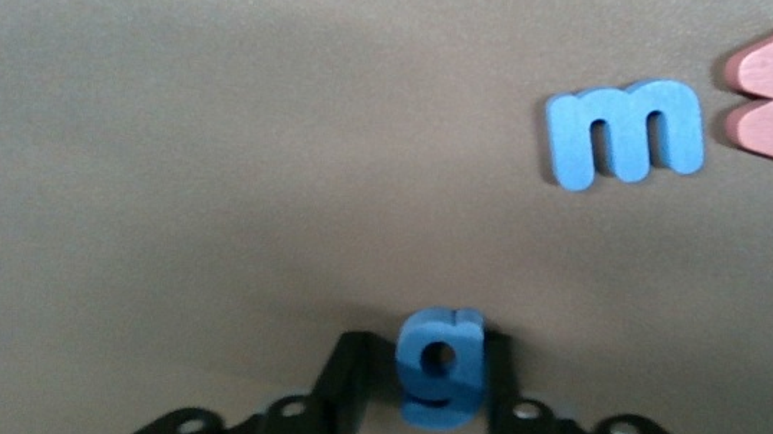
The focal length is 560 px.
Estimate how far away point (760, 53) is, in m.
0.131
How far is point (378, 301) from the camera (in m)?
0.151
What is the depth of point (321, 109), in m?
0.141
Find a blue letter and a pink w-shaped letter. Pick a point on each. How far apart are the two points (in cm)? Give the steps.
Blue letter: pixel (572, 115), depth ≈ 13.4 cm
Pink w-shaped letter: pixel (763, 69), depth ≈ 13.1 cm
Offset in the image plane ≈ 4.6 cm
Depth offset = 13.4 - 13.1 = 0.3 cm
Straight-line distance = √(offset in the image plane² + depth offset²) = √(4.6² + 0.3²) = 4.6 cm
